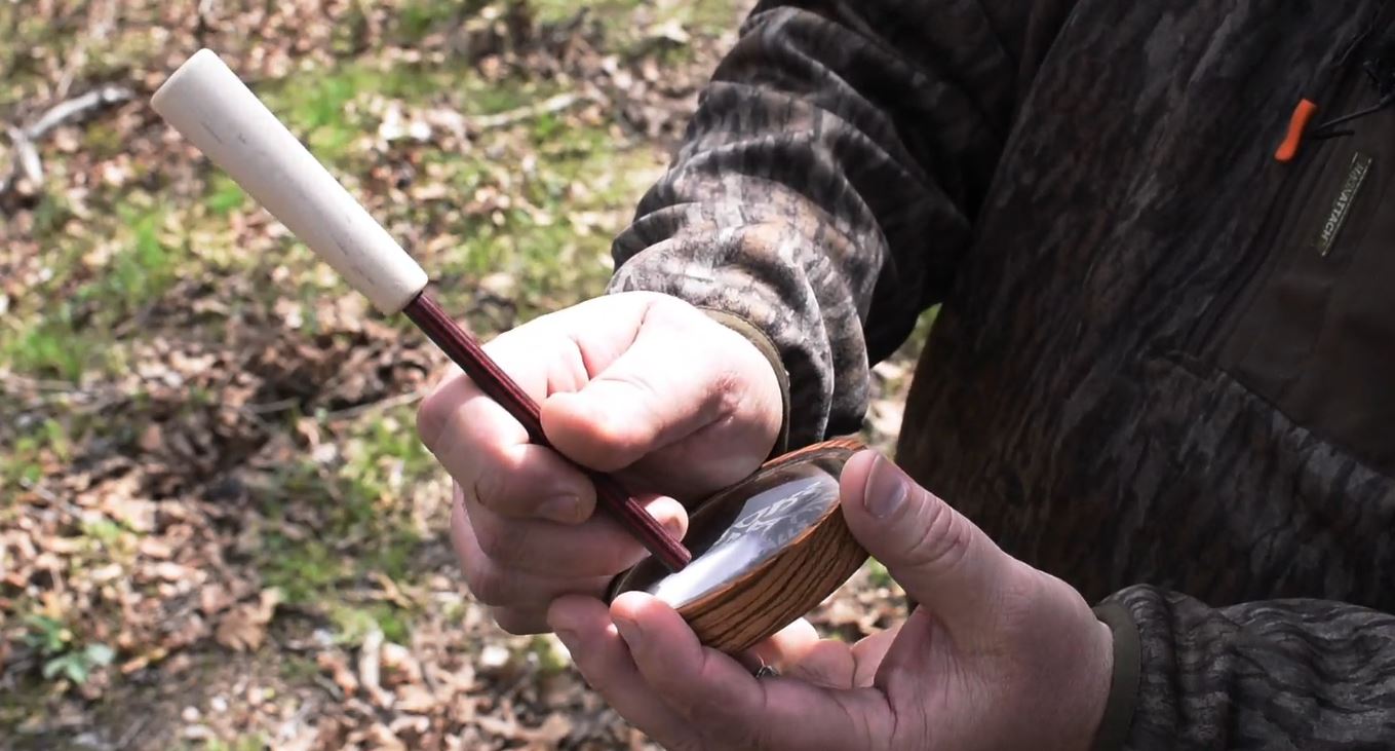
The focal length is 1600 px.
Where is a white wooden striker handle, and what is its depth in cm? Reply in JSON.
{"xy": [284, 178], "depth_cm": 46.5}
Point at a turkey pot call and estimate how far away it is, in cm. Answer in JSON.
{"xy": [761, 551], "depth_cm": 52.3}
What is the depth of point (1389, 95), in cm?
50.2
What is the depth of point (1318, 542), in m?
0.53
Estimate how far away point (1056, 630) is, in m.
0.48
